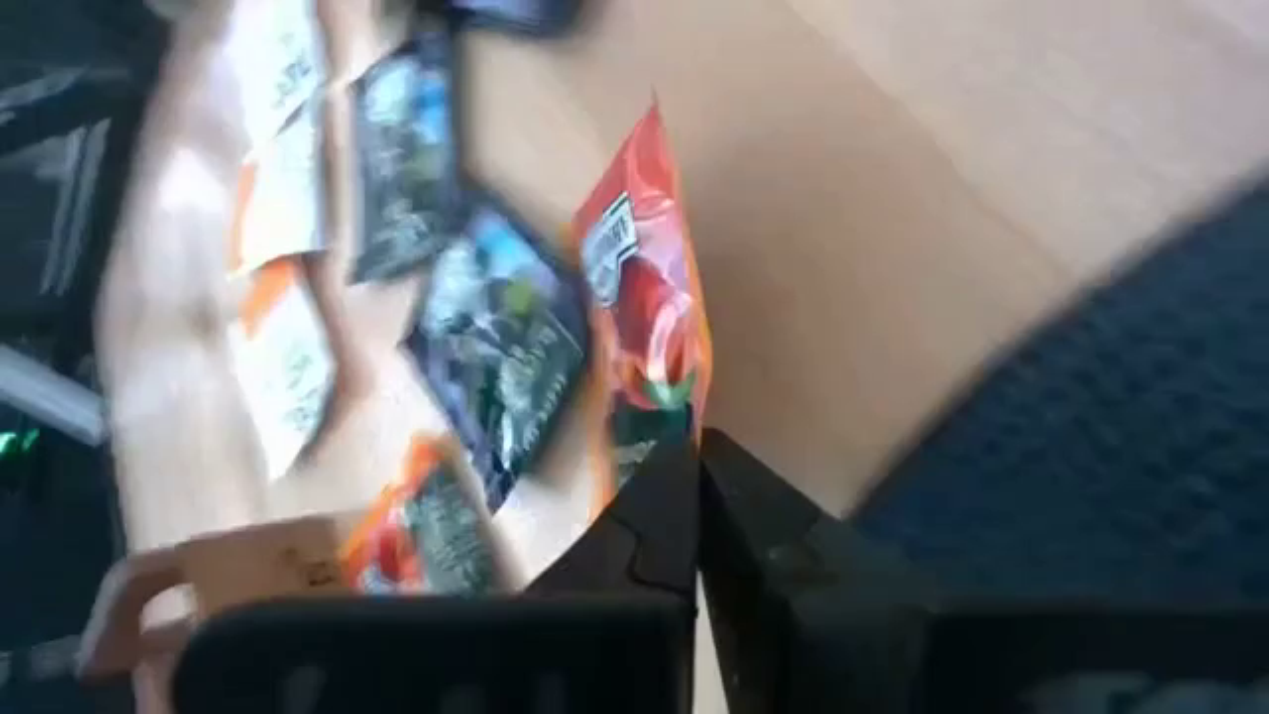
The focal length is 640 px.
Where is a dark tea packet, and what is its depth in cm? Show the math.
Location: (407, 145)
Opposite edges: (405, 271), (410, 37)
Size in pixels = √((410 − 405)² + (271 − 37)²) = 234 px
Actual size ≈ 7.7 cm
Distance = focal length × actual size ÷ size in pixels = 640 × 7.7 ÷ 234 = 21.1 cm
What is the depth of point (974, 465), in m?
0.100
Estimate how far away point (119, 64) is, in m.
0.411
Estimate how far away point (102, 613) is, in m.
0.217
